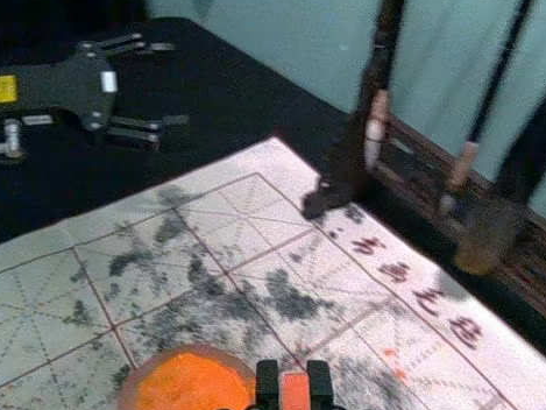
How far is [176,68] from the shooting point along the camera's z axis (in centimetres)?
66.6

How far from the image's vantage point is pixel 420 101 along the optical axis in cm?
48.0

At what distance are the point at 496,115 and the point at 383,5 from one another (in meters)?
0.164

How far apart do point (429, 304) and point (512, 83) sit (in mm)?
202

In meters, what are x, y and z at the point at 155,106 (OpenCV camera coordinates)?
(-0.148, -0.124, 0.584)

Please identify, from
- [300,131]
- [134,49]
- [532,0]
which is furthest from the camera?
[300,131]

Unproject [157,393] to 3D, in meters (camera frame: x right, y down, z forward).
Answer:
(-0.074, 0.121, 0.288)

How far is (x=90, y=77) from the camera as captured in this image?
352 millimetres

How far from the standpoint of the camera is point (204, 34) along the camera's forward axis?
75.6cm

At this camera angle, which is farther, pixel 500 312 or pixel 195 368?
pixel 500 312

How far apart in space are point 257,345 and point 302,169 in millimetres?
214

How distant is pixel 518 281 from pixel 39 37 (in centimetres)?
85.6

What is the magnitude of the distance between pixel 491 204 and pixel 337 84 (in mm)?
338

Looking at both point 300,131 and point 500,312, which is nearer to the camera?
point 500,312

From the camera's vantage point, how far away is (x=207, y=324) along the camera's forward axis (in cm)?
34.7

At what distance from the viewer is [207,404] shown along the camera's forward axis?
283 millimetres

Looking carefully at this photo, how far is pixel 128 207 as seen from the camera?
443 mm

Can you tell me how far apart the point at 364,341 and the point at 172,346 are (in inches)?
5.56

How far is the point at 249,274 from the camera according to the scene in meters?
0.383

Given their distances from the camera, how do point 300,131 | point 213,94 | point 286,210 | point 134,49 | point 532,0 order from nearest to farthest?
point 532,0 < point 134,49 < point 286,210 < point 300,131 < point 213,94

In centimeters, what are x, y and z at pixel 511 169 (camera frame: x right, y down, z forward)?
(13.4, -2.0, 25.7)

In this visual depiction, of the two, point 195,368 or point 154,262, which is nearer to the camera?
point 195,368

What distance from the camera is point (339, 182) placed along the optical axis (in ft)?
1.390
